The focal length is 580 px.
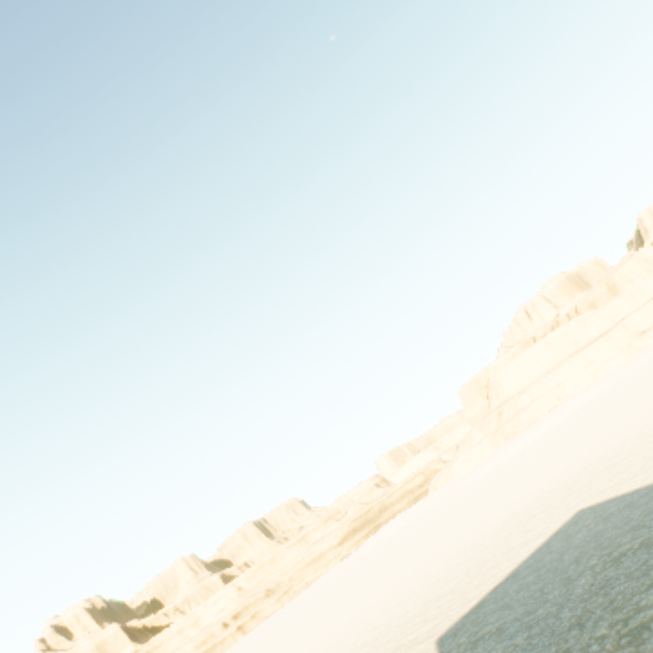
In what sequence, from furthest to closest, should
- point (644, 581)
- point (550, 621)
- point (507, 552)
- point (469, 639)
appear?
point (507, 552)
point (469, 639)
point (550, 621)
point (644, 581)

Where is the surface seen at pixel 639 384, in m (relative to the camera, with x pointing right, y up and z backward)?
(23.64, -4.59, -41.58)

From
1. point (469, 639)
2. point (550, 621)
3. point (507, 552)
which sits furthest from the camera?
point (507, 552)

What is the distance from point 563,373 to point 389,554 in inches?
1629

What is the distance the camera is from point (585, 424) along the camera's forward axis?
1608 inches

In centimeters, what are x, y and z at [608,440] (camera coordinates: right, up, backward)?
(1381, -569, -2665)

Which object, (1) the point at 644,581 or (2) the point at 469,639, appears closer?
(1) the point at 644,581

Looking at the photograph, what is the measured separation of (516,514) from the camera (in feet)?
80.1

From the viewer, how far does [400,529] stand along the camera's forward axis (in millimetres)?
70700

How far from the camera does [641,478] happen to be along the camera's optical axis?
16048 mm

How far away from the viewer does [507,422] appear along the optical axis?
75782 mm

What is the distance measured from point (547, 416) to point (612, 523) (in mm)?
54651

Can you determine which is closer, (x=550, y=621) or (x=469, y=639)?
(x=550, y=621)

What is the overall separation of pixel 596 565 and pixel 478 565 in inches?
347

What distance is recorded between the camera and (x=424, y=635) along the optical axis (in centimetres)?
1566

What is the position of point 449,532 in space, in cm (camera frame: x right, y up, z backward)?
(780, -1315, -3432)

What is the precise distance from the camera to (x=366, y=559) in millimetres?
60870

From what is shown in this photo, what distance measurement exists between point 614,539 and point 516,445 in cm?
5143

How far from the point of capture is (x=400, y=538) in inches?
2246

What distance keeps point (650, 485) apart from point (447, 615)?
6.93 meters

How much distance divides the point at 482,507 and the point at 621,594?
1072 inches

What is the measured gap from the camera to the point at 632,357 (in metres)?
72.1
